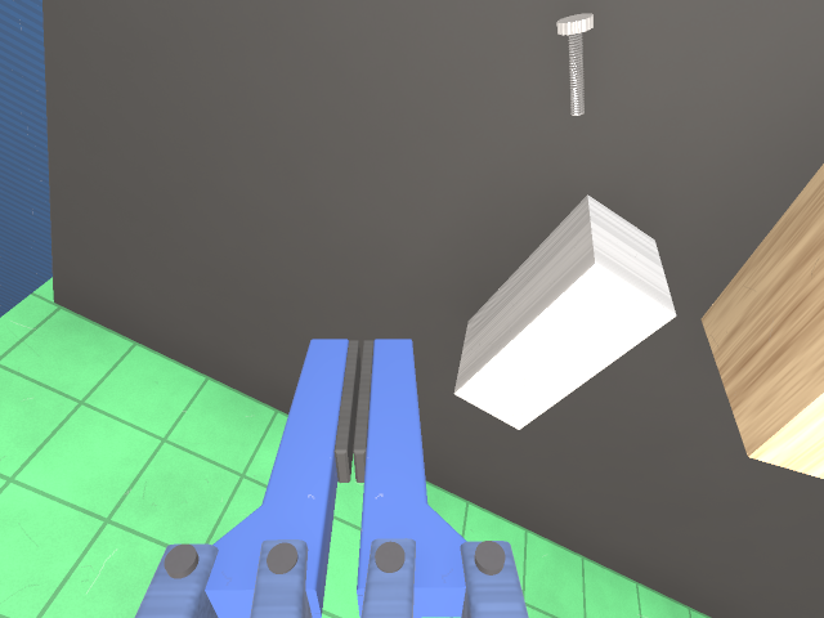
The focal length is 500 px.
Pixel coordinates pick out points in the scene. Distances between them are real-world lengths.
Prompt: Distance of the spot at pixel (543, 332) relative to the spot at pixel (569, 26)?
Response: 8.8 centimeters.

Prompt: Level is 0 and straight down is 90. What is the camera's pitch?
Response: 48 deg.

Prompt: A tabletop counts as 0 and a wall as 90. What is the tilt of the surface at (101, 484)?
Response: 90 deg.

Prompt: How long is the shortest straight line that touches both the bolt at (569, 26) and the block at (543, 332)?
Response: 3.0 centimeters.

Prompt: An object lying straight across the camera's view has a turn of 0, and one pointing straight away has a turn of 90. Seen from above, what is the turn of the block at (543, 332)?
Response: 61 deg.

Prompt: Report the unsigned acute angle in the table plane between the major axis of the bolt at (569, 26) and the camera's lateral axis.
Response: 77 deg.

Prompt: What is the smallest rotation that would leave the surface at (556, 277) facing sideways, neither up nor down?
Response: 0 deg.

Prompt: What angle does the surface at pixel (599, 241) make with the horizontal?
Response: 90 deg.

